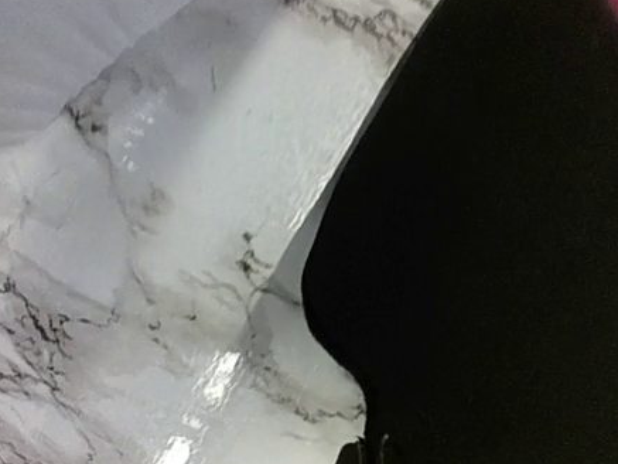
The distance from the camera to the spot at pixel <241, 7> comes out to 0.154 m.
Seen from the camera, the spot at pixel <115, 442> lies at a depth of 0.166 m.
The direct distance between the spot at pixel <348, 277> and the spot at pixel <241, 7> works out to 0.105 m.
